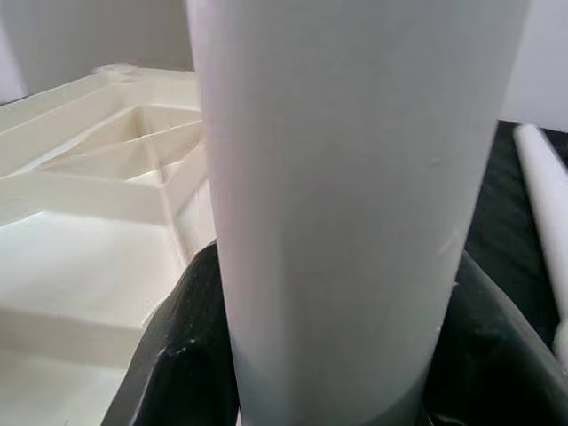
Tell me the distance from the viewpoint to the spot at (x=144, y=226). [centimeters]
21.2 centimeters.
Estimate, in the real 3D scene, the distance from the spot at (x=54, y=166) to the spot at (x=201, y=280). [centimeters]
23.9 centimeters.
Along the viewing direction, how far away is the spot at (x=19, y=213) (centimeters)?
21.4 centimeters.
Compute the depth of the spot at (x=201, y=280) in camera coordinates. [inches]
2.6 inches.
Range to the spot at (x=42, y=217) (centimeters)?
21.4 centimeters.
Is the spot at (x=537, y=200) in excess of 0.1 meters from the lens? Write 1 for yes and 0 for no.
1
